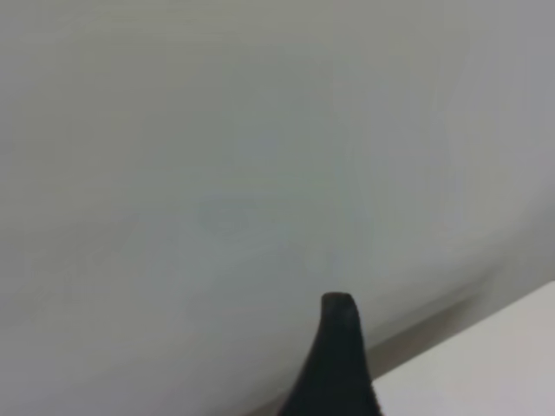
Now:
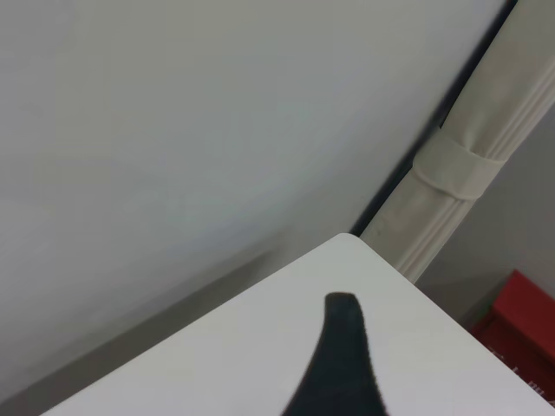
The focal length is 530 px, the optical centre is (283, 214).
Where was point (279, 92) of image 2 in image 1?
[494, 129]
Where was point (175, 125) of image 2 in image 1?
[393, 169]
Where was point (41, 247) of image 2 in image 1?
[275, 281]
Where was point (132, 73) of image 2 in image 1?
[361, 126]
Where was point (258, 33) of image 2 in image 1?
[478, 76]
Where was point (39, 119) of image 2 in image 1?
[286, 171]
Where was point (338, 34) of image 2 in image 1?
out of view
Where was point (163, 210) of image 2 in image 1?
[375, 248]
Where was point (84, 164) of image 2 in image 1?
[315, 208]
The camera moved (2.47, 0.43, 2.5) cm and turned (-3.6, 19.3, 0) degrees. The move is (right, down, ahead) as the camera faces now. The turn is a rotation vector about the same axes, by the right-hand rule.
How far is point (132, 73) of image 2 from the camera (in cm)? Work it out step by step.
In image 1: (361, 126)
Lens distortion: small
With the camera's turn undone = (361, 126) rotated by (3.6, -19.3, 0) degrees = (180, 90)
Parallax in x = 180 - 132 = 48 px
Pixels from centre = 180 - 283 = -103 px
Depth = (focal length × move right - pixels from centre × move ahead) / parallax = (530 × 2.47 - (-103) × 2.5) / 48 = (1309.1 - (-257.5)) / 48 = 1566.6 / 48 = 32.6 cm
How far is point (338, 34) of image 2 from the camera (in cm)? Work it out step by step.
In image 1: out of view, so can't triangulate
Depth by eye ≈ 48.4 cm
